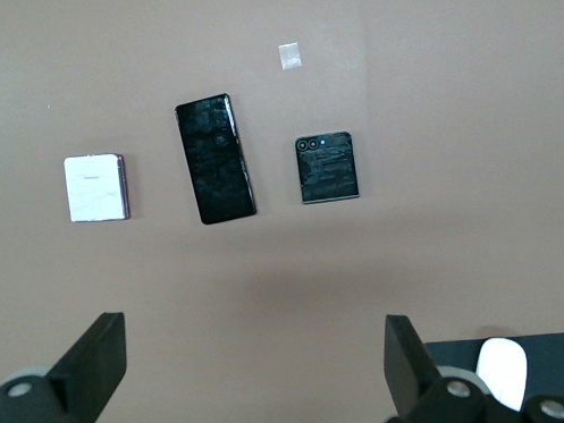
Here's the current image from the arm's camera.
Along the gripper's axis, how far is the slab ahead of the jaws?
The gripper's remaining advance to be level with the slab is 15.7 in.
Along the gripper's axis, how far is the flip phone ahead of the jaws?
The gripper's remaining advance to be level with the flip phone is 15.4 in.
Is the flip phone higher or lower than the gripper's aim point in the wrist camera, and by what distance?
Aligning the fingers with the flip phone, as seen in the wrist camera, takes a vertical move of 0.7 in up.
Do we move right or left to line up with the flip phone?
Horizontally, the flip phone is offset from the gripper to the right.
